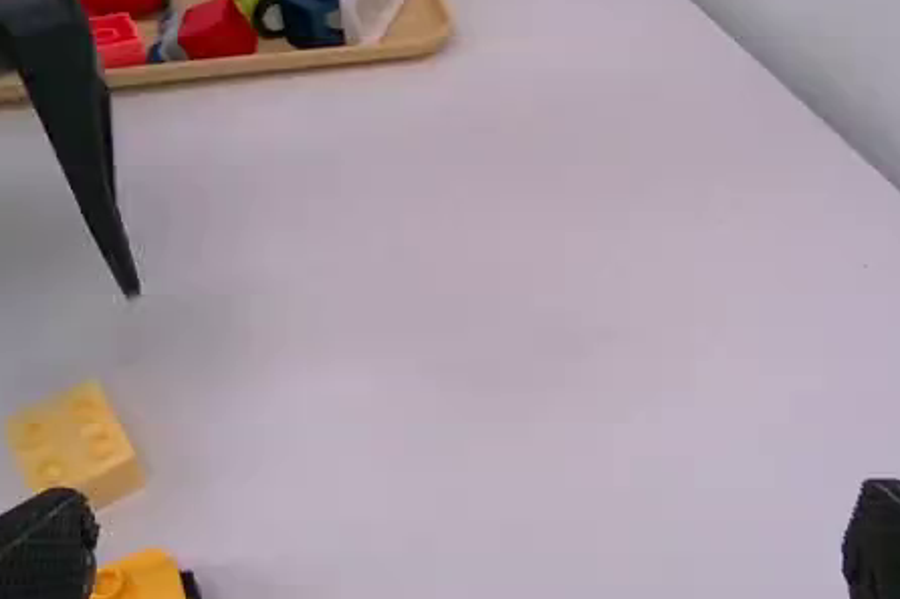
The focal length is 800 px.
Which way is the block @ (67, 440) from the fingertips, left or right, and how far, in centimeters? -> 13.3 cm left, more or less.
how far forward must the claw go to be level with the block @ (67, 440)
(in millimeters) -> Close to 132 mm.
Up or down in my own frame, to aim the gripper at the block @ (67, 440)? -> Move the gripper down.
